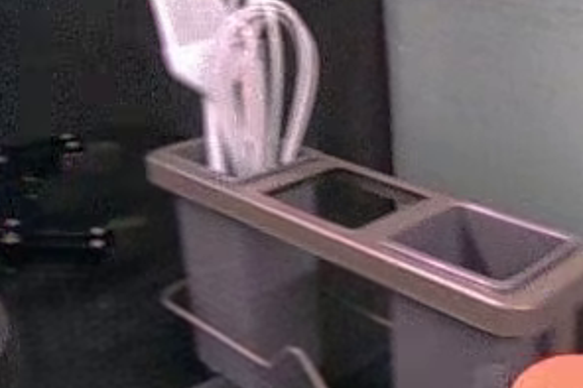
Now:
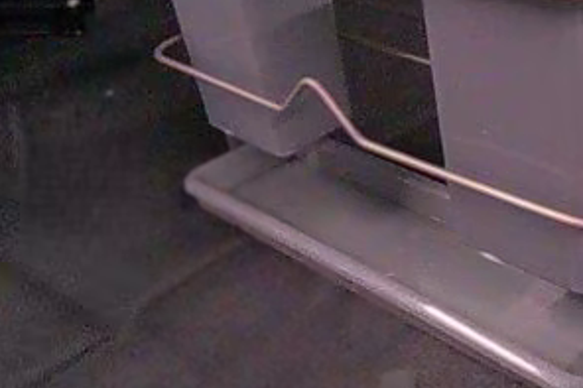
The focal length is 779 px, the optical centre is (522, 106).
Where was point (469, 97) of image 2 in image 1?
[420, 381]
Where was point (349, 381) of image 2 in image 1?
out of view
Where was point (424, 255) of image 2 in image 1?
out of view
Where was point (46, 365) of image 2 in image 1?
out of view
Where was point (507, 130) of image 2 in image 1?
out of view
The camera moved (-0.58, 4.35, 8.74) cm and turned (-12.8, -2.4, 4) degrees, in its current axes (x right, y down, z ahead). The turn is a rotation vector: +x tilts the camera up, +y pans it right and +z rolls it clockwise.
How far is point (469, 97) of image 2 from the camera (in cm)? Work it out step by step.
In image 1: (420, 381)
Lens distortion: small
Corrected for the turn = (420, 381) rotated by (12.8, 2.4, -4) degrees = (470, 201)
Parallax in y = 201 − 97 = 104 px
Pixels from centre = 201 − 106 = 95 px
Depth = (focal length × move down − pixels from centre × move ahead) / parallax = (779 × 4.35 − 95 × 8.74) / 104 = (3388.65 − 830.3) / 104 = 2558.35 / 104 = 24.6 cm
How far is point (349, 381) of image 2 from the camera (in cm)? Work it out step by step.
In image 1: out of view, so can't triangulate
Depth by eye ≈ 27.9 cm
